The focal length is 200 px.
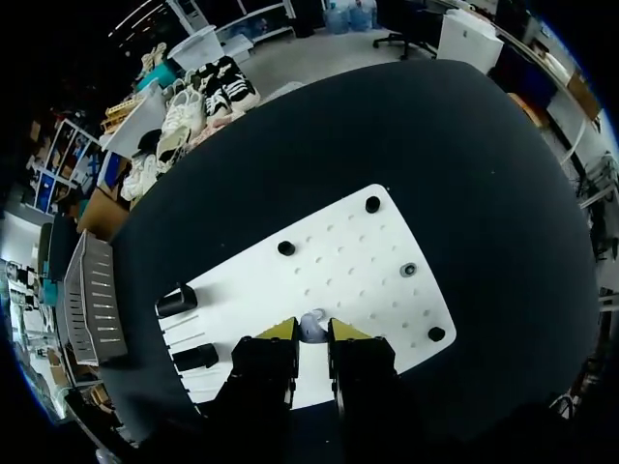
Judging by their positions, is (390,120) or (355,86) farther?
(355,86)

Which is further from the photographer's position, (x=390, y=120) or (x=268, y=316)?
(x=390, y=120)

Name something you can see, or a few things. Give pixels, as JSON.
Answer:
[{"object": "earbud", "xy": [311, 323]}]

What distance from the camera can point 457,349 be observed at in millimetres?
132

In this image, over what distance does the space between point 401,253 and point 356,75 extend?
261 millimetres

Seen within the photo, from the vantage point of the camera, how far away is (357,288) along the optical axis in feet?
0.52

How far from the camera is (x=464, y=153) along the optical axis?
167 mm

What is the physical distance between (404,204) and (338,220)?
0.06 m

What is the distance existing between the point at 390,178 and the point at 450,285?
0.11m

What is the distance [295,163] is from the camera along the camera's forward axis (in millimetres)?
201

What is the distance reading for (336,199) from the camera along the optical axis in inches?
7.24

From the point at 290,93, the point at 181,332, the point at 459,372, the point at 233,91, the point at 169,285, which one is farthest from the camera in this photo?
the point at 233,91

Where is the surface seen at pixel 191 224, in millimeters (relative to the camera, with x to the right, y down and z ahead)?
(-147, -22, 215)

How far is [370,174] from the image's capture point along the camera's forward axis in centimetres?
18.3

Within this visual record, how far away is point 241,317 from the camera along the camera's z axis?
0.17 m

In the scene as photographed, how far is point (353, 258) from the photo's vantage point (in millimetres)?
163

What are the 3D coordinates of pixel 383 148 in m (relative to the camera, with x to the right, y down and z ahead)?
(0.072, -0.097, 0.186)

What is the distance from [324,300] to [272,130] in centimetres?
20.3
